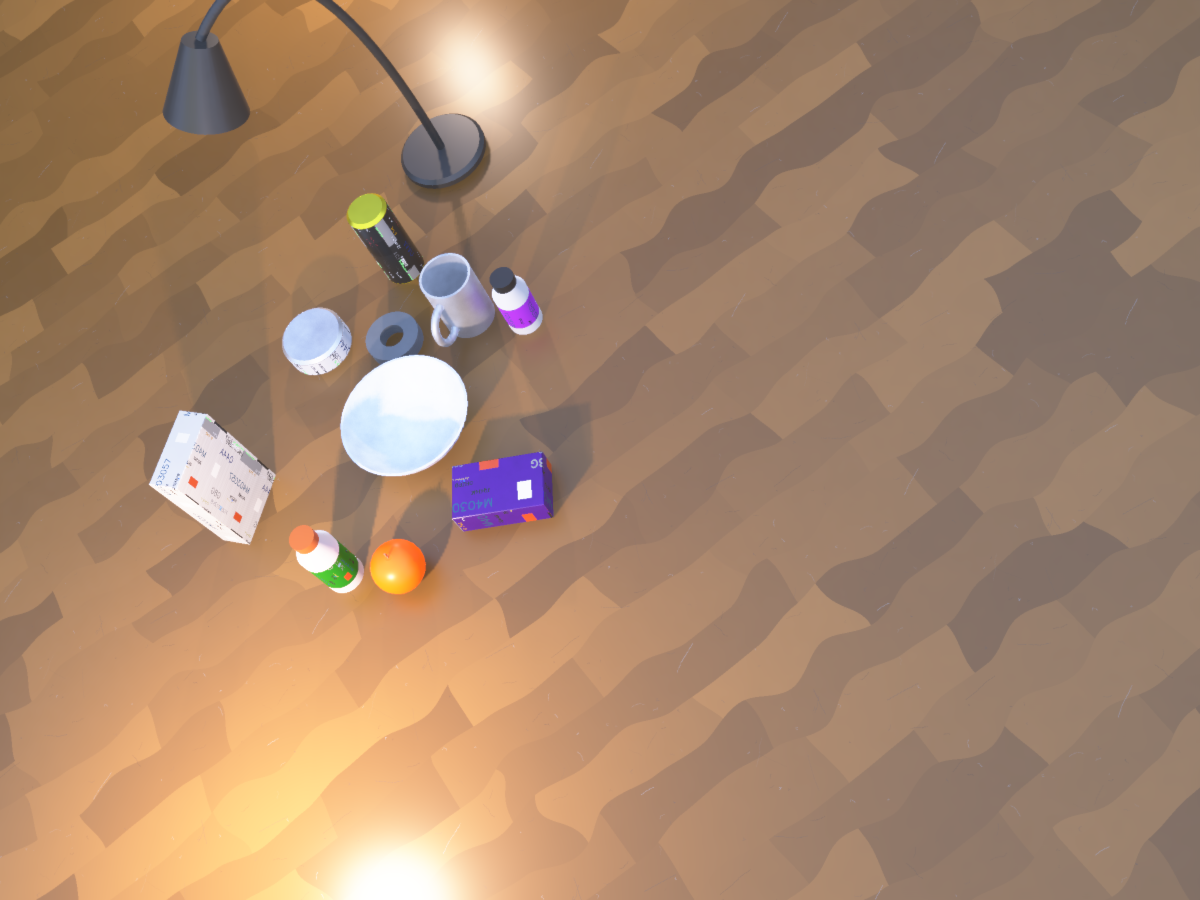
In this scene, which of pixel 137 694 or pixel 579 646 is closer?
pixel 579 646

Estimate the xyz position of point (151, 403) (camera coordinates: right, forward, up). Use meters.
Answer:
(-0.595, 1.760, 0.062)

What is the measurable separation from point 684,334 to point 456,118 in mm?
488

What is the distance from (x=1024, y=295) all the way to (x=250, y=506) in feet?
3.100

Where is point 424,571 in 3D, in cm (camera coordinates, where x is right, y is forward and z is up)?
(-20.1, 152.1, -13.9)

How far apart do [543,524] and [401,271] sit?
0.409m

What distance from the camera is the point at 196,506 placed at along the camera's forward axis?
1.523m

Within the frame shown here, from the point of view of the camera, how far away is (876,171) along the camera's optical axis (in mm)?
1625

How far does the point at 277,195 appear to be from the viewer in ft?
6.119

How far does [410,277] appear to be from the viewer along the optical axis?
5.658 ft

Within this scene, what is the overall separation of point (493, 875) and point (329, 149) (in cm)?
104.0

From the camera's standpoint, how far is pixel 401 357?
64.06 inches

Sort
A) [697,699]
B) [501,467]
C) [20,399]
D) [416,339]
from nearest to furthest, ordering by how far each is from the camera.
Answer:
[697,699], [501,467], [416,339], [20,399]

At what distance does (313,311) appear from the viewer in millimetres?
1711

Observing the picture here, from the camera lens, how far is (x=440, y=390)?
64.24 inches

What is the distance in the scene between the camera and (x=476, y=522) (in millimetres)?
1533

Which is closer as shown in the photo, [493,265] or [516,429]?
[516,429]
